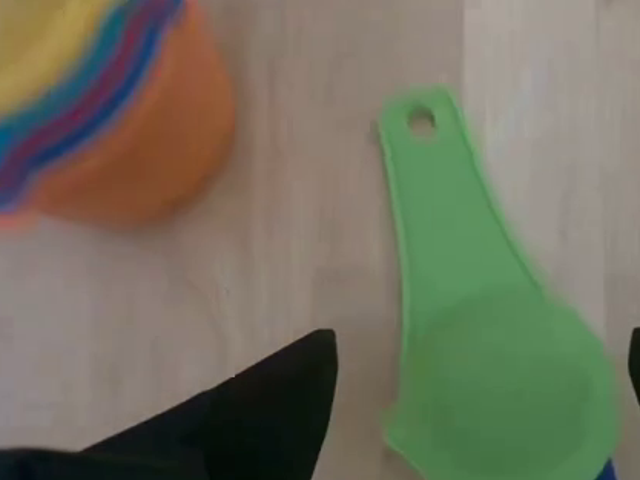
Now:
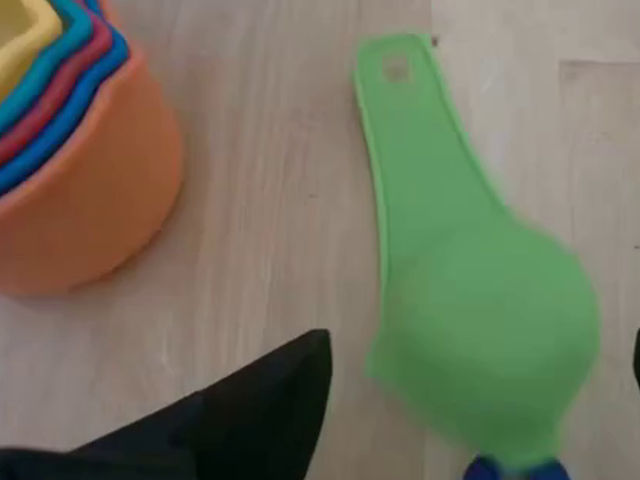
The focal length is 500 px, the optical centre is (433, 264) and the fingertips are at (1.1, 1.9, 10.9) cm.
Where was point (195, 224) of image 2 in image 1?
[246, 157]
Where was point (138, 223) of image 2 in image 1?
[199, 157]
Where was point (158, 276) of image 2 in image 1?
[217, 208]
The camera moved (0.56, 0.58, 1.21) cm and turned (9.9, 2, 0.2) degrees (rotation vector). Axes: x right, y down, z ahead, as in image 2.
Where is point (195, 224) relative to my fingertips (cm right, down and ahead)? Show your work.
In image 1: (246, 157)
Lens distortion: small
Without the rotation = (246, 157) rotated by (-9.9, -2, -0.2) degrees = (230, 245)
Parallax in x = 230 - 195 = 35 px
Pixels from centre = 230 - 433 = -203 px
Depth = (focal length · move right - pixels from centre · move ahead) / parallax = (500 · 0.56 - (-203) · 1.21) / 35 = (280 - (-245.63)) / 35 = 525.63 / 35 = 15.0 cm
Right of the camera = (x - centre x) · depth / focal length = (195 - 433) · 15.0 / 500 = -7.1 cm
Down from the camera = (y - centre y) · depth / focal length = (224 - 264) · 15.0 / 500 = -1.2 cm
Offset = (right, down, depth) - fingertips = (-7.1, -1.2, 15.0) - (1.1, 1.9, 10.9) = (-8.2, -3.1, 4.1) cm
Between the fingers? no
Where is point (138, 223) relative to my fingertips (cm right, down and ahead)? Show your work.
In image 1: (199, 157)
Lens distortion: small
Without the rotation = (199, 157) rotated by (-9.9, -2, -0.2) degrees = (182, 245)
Parallax in x = 182 - 138 = 44 px
Pixels from centre = 182 - 433 = -251 px
Depth = (focal length · move right - pixels from centre · move ahead) / parallax = (500 · 0.56 - (-251) · 1.21) / 44 = (280 - (-303.71)) / 44 = 583.71 / 44 = 13.3 cm
Right of the camera = (x - centre x) · depth / focal length = (138 - 433) · 13.3 / 500 = -7.8 cm
Down from the camera = (y - centre y) · depth / focal length = (223 - 264) · 13.3 / 500 = -1.1 cm
Offset = (right, down, depth) - fingertips = (-7.8, -1.1, 13.3) - (1.1, 1.9, 10.9) = (-8.9, -3.0, 2.4) cm
Between the fingers? no
